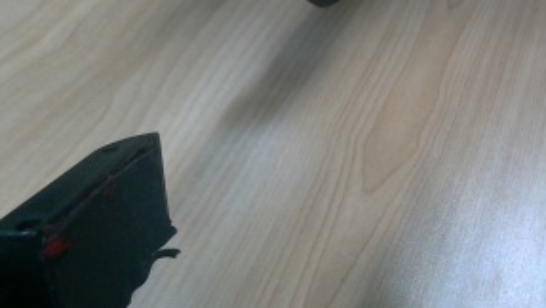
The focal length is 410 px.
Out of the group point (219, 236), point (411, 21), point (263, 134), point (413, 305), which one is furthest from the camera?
point (411, 21)

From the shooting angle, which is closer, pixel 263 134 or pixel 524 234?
pixel 524 234

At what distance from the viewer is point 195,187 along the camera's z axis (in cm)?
18.3

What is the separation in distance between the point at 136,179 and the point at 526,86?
0.640 feet

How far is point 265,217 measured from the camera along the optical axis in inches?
6.82

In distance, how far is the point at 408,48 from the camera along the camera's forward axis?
21.3 centimetres

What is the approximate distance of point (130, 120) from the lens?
0.668ft

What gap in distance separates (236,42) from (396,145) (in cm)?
10.2

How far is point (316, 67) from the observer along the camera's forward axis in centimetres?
21.1

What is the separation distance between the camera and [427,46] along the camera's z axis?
21.3 centimetres

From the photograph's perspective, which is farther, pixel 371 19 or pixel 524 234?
pixel 371 19

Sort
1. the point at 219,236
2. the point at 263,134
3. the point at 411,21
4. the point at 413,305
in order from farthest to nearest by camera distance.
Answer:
the point at 411,21 → the point at 263,134 → the point at 219,236 → the point at 413,305

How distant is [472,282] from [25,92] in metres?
0.223

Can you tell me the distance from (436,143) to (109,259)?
0.498 ft

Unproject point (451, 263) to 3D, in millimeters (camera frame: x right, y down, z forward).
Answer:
(71, 43, 157)

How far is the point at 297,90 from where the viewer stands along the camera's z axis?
8.05 inches

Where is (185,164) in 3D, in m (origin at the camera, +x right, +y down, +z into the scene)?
(-0.038, 0.004, 0.189)

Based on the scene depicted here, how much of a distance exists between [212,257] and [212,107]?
0.240 ft

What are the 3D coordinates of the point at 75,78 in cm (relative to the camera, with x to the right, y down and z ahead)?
(-9.9, -3.8, 22.0)

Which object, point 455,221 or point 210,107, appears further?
point 210,107

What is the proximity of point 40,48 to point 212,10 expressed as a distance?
92 millimetres

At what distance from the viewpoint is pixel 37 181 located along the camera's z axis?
19.1cm

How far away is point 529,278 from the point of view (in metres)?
0.151
